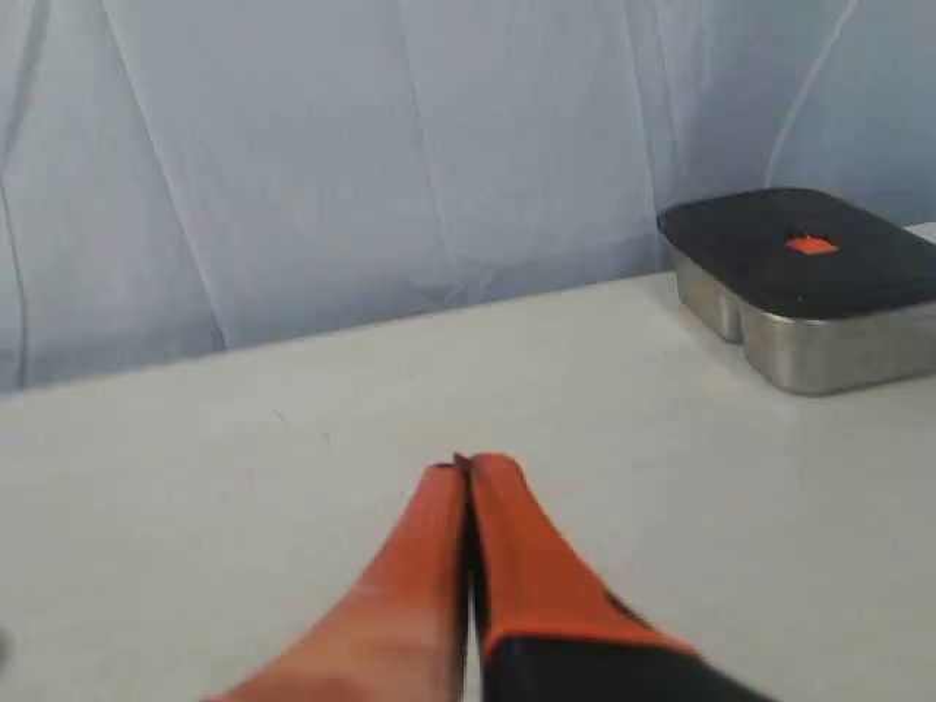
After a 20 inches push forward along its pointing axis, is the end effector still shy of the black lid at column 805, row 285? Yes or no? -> No.
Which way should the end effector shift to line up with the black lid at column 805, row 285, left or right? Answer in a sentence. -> For alignment with the black lid at column 805, row 285, the direction of travel is right.
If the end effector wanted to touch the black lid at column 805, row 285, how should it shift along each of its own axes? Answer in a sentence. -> Using the gripper's own axes, the move from the fingertips to the black lid at column 805, row 285 is 9.2 inches to the right, 3.0 inches down and 14.5 inches forward.
